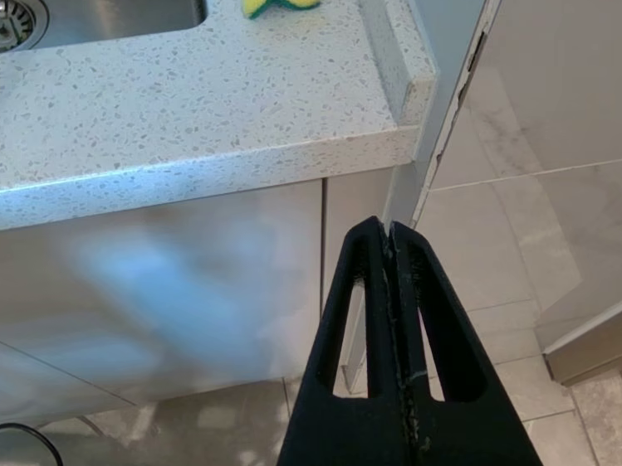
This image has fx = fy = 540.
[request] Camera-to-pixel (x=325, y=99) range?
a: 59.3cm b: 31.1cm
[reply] b
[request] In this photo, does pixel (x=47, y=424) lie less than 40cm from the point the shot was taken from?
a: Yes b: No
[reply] b
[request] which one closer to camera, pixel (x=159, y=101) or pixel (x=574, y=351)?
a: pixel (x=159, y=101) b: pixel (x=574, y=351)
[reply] a
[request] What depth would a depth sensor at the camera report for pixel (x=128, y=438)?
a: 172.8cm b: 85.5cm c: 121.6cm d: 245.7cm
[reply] b
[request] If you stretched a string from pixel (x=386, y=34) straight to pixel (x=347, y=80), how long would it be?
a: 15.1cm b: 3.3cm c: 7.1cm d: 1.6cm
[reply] b
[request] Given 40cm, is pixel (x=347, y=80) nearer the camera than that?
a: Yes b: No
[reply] a
